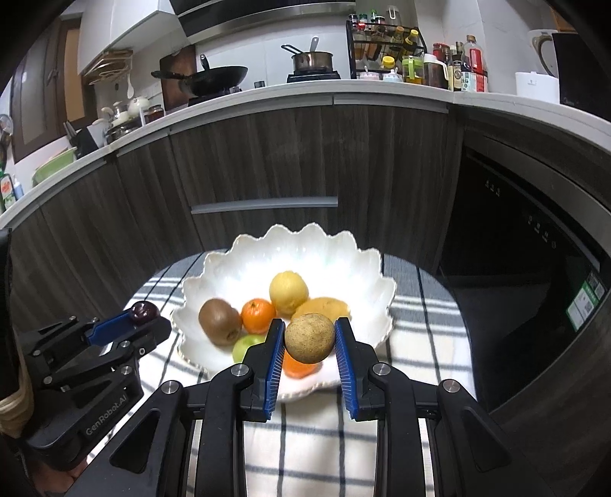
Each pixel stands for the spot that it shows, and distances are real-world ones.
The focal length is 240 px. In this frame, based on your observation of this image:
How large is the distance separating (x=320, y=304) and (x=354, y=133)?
0.565m

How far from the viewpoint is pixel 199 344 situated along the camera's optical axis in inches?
10.21

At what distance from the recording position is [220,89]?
748 mm

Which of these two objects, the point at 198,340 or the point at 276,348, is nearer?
the point at 276,348

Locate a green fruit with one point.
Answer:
(244, 346)

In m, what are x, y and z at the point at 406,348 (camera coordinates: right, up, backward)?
(0.126, -0.110, -0.272)

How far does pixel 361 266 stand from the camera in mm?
334

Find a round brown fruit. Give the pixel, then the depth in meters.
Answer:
[310,337], 0.101 meters

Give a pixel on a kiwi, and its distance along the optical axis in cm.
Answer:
(220, 322), 26.3 cm

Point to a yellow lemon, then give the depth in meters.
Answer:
(288, 293), 0.296 meters

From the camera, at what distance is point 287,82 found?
0.693m

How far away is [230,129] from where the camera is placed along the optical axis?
2.135ft

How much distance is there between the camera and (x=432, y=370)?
9.45 inches

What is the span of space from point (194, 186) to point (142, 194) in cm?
30.9

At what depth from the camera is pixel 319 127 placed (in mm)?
626

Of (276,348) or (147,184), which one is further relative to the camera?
(147,184)

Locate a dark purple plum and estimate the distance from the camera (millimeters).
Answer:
(144,312), 141 millimeters

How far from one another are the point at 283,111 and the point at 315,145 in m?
0.148

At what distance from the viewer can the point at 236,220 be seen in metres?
0.869

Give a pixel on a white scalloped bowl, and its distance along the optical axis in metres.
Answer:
(344, 260), 0.356 metres

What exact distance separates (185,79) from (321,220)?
829 millimetres

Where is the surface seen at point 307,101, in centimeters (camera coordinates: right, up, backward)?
(-0.6, 47.8, -57.6)
